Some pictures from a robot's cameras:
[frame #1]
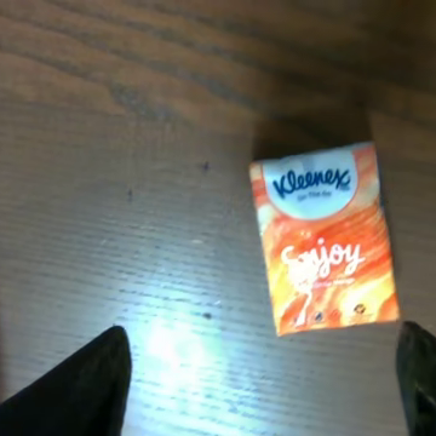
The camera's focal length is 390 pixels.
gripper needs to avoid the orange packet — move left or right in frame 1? Left.
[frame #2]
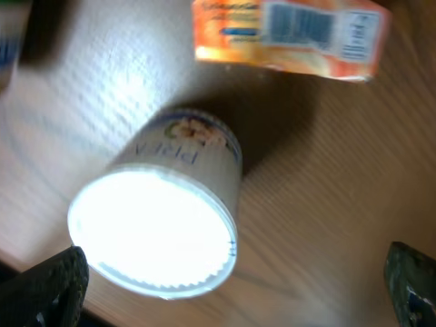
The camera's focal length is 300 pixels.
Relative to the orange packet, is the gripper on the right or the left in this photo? Left.
